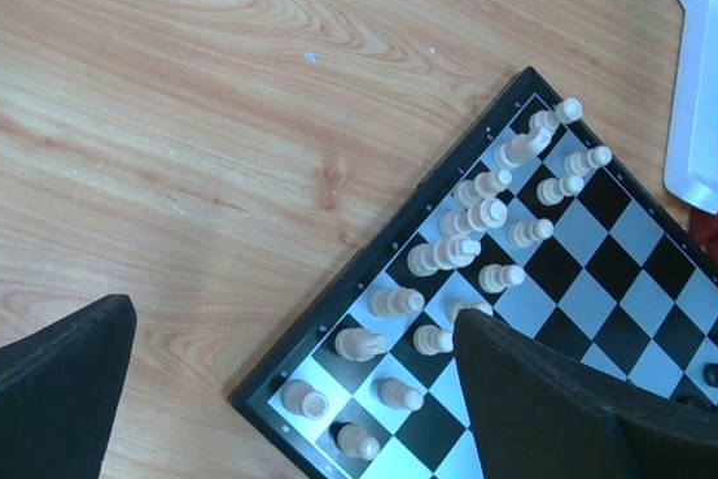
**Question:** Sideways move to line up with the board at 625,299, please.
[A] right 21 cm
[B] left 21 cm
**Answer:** [A] right 21 cm

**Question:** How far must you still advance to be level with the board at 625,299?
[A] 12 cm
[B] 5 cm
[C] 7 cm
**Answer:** [A] 12 cm

